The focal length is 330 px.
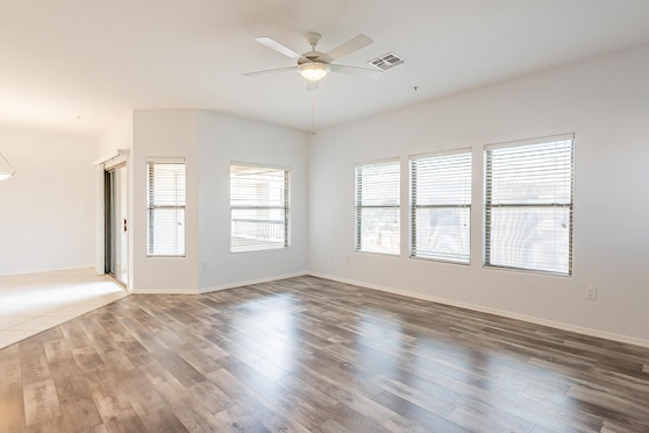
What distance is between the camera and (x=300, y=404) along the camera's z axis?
2.27 metres

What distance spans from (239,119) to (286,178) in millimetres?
1418

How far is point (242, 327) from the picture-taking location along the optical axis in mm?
3734

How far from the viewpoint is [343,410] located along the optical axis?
7.22ft

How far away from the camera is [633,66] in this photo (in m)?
3.21

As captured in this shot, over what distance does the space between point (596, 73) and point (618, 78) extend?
0.66 feet

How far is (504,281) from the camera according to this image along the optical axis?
4115 mm

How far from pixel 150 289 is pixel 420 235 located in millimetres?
4290

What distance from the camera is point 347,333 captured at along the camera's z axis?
356 cm

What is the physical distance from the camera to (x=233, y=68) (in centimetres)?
367

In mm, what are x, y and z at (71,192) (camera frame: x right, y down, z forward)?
(-5449, -516, 7239)

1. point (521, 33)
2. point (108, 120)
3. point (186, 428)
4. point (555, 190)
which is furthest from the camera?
point (108, 120)

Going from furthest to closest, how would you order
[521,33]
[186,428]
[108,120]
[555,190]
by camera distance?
[108,120] > [555,190] > [521,33] > [186,428]

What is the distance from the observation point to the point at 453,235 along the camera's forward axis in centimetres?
466

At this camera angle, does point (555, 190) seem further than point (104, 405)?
Yes

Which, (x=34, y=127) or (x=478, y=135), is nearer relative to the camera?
(x=478, y=135)

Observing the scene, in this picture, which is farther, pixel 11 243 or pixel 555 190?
pixel 11 243

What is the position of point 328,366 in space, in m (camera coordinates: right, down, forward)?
(0.04, 1.27, 2.82)

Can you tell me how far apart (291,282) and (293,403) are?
3.77 meters

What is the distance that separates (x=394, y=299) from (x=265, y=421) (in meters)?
3.14

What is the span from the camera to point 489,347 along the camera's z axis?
3.18 metres

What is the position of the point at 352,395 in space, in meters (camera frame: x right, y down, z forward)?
(0.21, 1.27, 2.38)

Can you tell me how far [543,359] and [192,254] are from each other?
472 centimetres
